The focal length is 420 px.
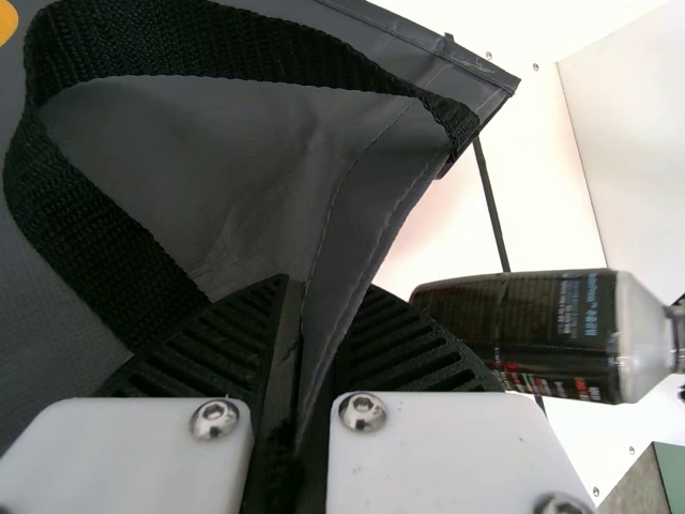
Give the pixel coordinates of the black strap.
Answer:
(193,38)

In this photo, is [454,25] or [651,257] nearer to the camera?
[454,25]

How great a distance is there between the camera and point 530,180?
639 millimetres

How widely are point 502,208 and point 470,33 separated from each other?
0.257 metres

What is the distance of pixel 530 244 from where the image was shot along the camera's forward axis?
610mm

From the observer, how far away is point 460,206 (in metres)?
0.531

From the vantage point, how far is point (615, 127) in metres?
0.701

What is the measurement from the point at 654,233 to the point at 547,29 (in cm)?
37.2

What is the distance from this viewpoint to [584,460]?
606mm

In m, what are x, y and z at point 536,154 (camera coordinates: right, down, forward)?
(0.310, -0.153, 0.663)

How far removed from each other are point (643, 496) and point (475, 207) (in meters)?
2.538

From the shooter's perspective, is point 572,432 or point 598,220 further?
point 598,220

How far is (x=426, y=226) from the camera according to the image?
0.489m

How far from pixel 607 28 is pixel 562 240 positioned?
356 mm

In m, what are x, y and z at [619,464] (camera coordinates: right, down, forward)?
(0.444, 0.342, 0.663)

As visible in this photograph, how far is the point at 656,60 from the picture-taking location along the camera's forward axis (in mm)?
645

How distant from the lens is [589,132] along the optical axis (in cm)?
73.5

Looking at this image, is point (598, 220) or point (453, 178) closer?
point (453, 178)
